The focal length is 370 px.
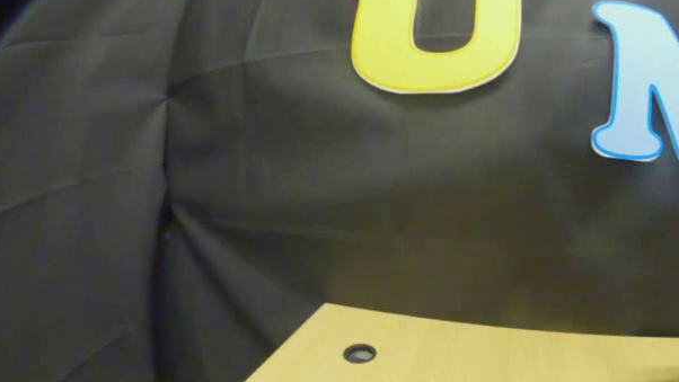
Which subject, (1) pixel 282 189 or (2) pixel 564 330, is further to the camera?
(1) pixel 282 189

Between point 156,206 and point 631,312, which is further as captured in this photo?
point 156,206

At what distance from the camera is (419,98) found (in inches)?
22.64

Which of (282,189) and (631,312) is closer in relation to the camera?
(631,312)

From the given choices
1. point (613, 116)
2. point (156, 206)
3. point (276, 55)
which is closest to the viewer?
point (613, 116)

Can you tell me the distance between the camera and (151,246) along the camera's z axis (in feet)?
2.615

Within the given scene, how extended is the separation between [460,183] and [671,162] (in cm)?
35.8

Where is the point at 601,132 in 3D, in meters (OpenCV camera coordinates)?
(0.384, -0.124, 0.442)

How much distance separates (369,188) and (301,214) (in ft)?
0.514

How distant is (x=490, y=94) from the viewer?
52.1cm

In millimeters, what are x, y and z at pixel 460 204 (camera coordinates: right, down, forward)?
(197, 23, 565)

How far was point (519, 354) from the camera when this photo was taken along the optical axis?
48.2 centimetres

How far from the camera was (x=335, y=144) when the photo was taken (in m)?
0.654

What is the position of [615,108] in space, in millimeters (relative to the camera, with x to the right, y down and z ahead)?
(400, -171, 426)

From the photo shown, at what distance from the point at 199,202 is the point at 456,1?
2.359ft

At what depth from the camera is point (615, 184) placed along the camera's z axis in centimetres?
43.9

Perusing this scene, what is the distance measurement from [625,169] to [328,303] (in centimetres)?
63.0

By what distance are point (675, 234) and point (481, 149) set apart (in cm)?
37.1

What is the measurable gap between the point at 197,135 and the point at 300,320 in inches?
21.27

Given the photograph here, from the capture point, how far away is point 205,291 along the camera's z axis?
869 mm

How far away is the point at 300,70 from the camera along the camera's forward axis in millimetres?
672

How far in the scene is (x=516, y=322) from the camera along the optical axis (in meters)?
0.546

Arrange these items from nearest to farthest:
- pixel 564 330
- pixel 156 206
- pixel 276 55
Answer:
pixel 564 330 < pixel 276 55 < pixel 156 206
